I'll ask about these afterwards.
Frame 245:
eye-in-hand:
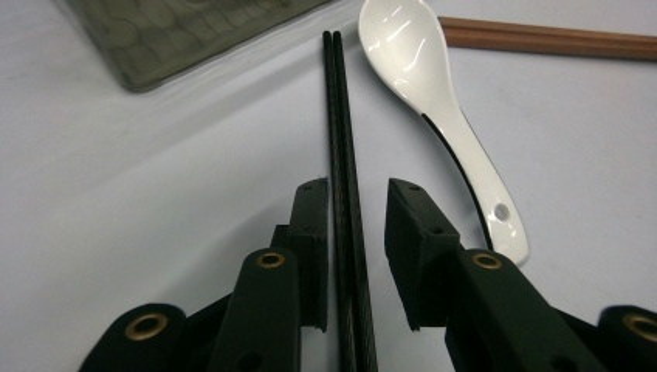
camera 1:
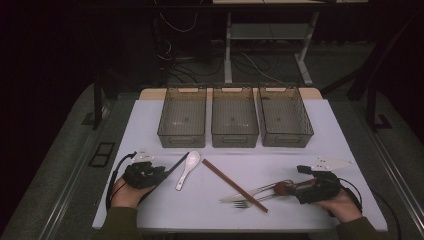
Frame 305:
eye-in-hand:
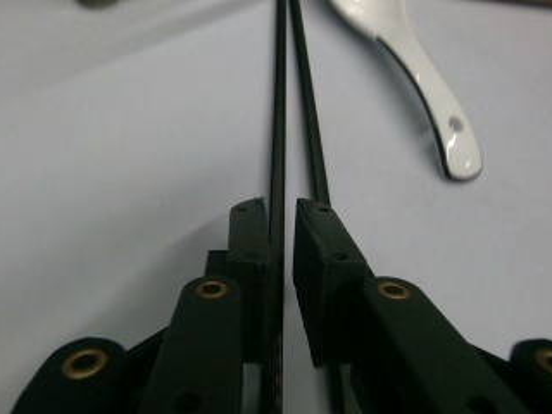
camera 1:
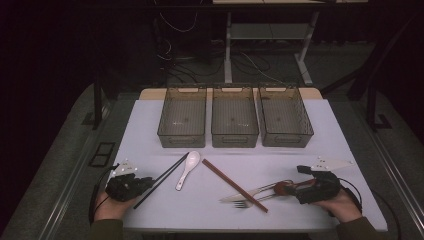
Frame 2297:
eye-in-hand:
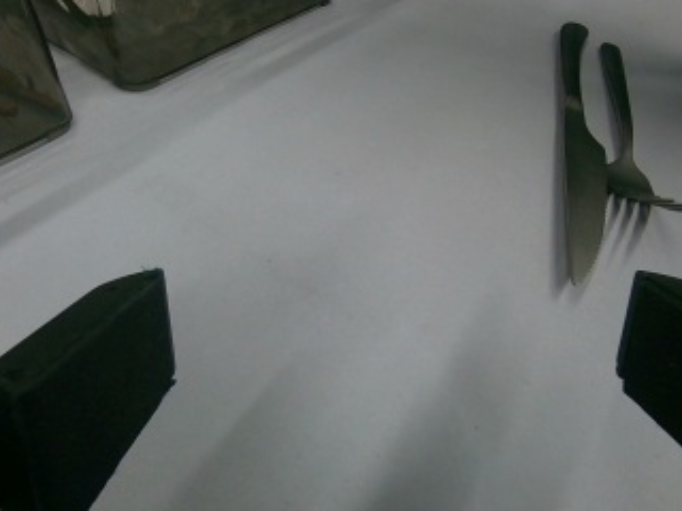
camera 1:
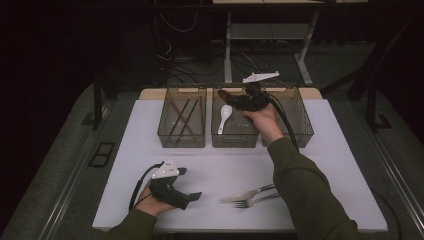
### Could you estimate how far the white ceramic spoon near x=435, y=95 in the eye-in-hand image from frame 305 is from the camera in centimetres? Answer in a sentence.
The white ceramic spoon near x=435, y=95 in the eye-in-hand image from frame 305 is at a depth of 14.9 cm.

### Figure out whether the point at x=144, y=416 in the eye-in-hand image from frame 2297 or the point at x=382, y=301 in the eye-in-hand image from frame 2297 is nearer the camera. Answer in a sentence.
Of the point at x=144, y=416 in the eye-in-hand image from frame 2297 and the point at x=382, y=301 in the eye-in-hand image from frame 2297, the one nearer the lens is the point at x=144, y=416 in the eye-in-hand image from frame 2297.

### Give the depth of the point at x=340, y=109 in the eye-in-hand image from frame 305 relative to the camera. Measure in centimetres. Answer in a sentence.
Seen from the camera, the point at x=340, y=109 in the eye-in-hand image from frame 305 lies at a depth of 15.6 cm.

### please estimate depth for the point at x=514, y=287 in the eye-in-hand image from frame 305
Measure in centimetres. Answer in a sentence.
The range from the camera to the point at x=514, y=287 in the eye-in-hand image from frame 305 is 13.3 cm.

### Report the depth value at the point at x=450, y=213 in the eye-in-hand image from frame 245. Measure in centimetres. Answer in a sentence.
From where the picture was taken, the point at x=450, y=213 in the eye-in-hand image from frame 245 is about 13.6 cm away.

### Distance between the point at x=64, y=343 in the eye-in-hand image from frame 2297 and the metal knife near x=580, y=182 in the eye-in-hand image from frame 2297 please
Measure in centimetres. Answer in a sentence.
Measured in 3D, the distance from the point at x=64, y=343 in the eye-in-hand image from frame 2297 to the metal knife near x=580, y=182 in the eye-in-hand image from frame 2297 is 19.7 cm.

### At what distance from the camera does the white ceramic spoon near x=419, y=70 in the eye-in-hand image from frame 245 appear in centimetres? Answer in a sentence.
Relative to the camera, the white ceramic spoon near x=419, y=70 in the eye-in-hand image from frame 245 sits at a depth of 15.5 cm.

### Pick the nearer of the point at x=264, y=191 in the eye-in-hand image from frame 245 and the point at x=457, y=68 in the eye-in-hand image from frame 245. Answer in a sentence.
Between the point at x=264, y=191 in the eye-in-hand image from frame 245 and the point at x=457, y=68 in the eye-in-hand image from frame 245, the one more in the foreground is the point at x=264, y=191 in the eye-in-hand image from frame 245.

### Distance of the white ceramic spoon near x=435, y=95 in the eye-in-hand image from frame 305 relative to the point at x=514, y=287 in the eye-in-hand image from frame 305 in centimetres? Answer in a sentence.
A straight line from the point at x=514, y=287 in the eye-in-hand image from frame 305 to the white ceramic spoon near x=435, y=95 in the eye-in-hand image from frame 305 would be 7.5 cm long.

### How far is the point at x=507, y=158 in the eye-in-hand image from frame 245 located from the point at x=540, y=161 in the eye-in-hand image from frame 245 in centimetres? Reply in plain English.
Straight-line distance, the point at x=507, y=158 in the eye-in-hand image from frame 245 to the point at x=540, y=161 in the eye-in-hand image from frame 245: 1.6 cm.

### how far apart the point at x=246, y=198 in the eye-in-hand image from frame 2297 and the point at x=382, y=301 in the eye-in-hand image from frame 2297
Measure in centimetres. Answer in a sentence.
The actual distance between the point at x=246, y=198 in the eye-in-hand image from frame 2297 and the point at x=382, y=301 in the eye-in-hand image from frame 2297 is close to 6.3 cm.

